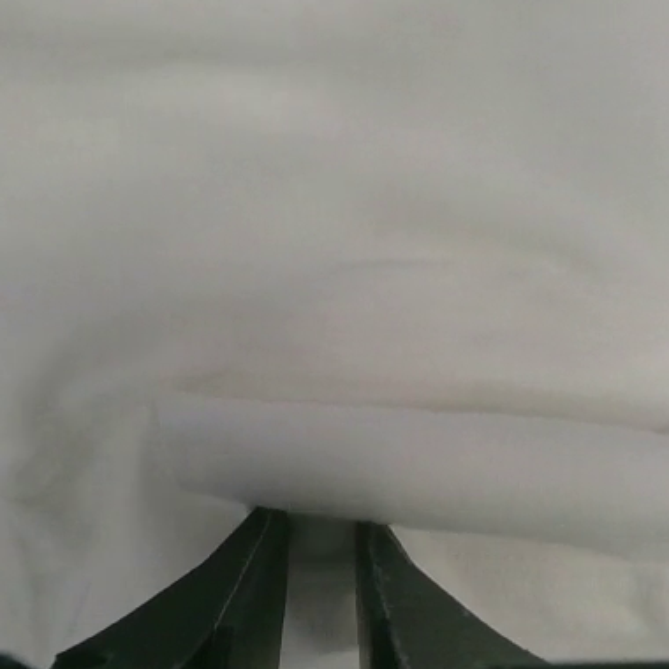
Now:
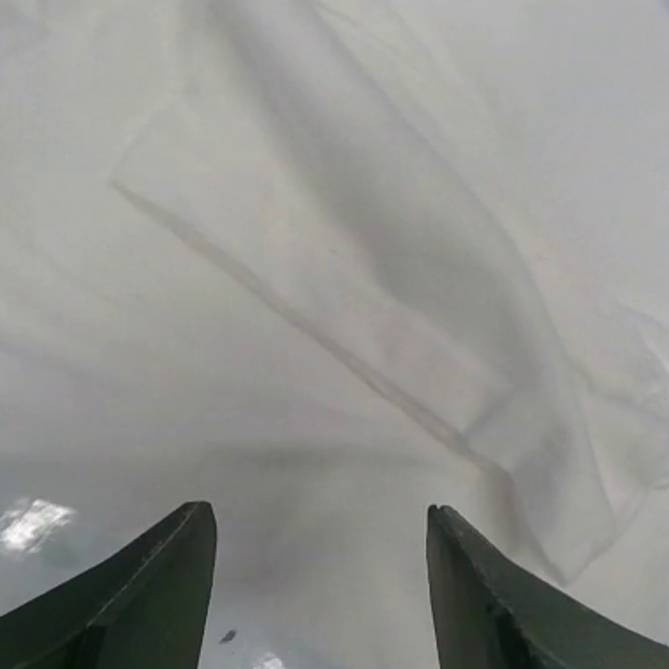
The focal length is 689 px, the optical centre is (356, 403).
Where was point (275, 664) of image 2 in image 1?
out of view
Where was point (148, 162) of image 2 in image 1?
out of view
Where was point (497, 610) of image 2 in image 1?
on the gripper
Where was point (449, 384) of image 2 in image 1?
out of view
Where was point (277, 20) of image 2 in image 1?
out of view
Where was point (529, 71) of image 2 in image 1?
out of view
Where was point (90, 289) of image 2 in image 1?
out of view
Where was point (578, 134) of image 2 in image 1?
out of view
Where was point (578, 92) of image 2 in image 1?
out of view
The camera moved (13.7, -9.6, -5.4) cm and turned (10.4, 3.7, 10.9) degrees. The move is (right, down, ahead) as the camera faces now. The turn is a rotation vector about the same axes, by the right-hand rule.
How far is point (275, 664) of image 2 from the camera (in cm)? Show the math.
Same point in image 1: out of view, so can't triangulate
Depth ≈ 21.3 cm
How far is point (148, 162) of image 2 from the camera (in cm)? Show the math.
Same point in image 1: out of view, so can't triangulate
Depth ≈ 19.4 cm
